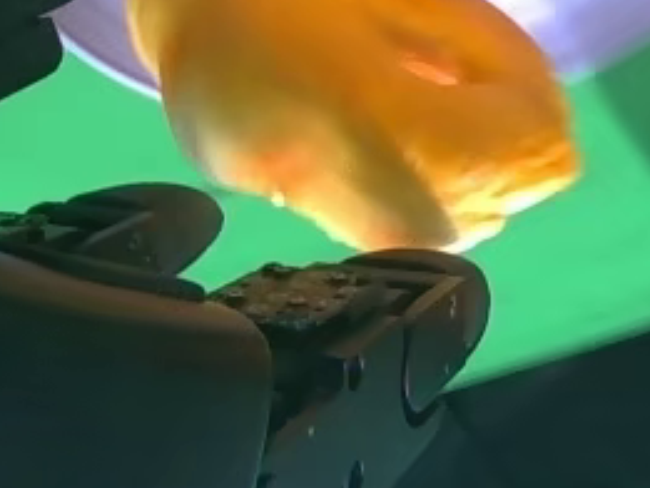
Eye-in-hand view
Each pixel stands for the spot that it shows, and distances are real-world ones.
distance between the point at (554, 222) and the point at (3, 192) ... 21.4 centimeters
range the point at (631, 148) to the point at (180, 8) ... 21.6 centimeters
the point at (180, 8) depth estimate ... 19.3 centimeters
